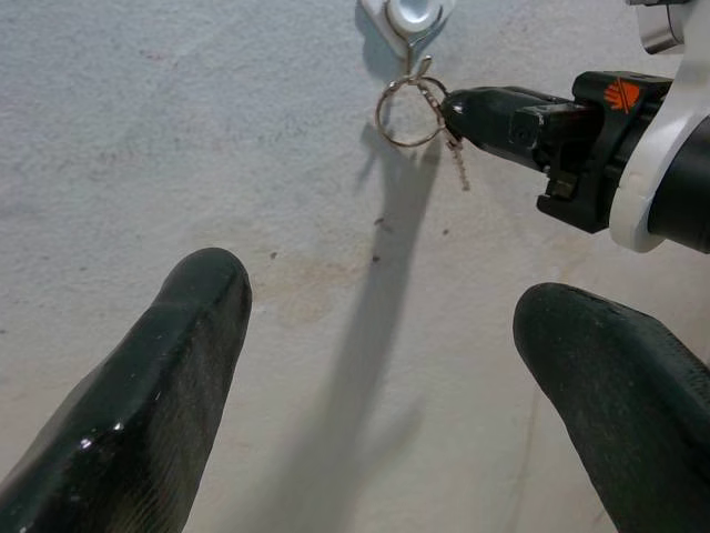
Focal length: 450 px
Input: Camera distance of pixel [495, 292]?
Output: 0.35m.
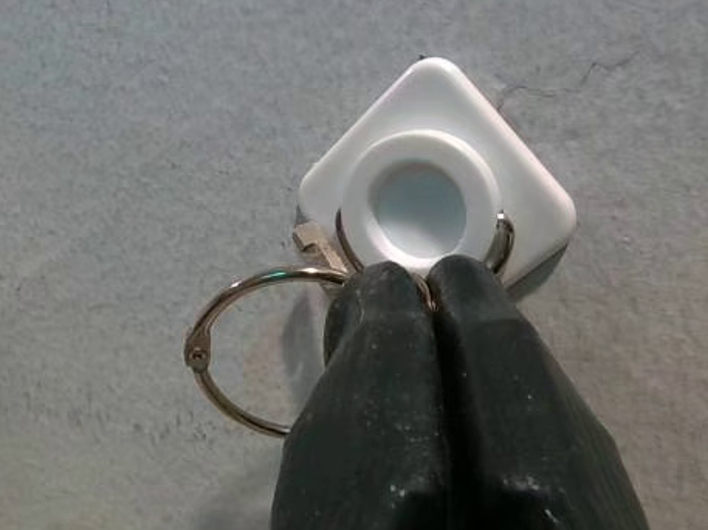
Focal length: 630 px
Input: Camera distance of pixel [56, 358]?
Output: 0.17m.
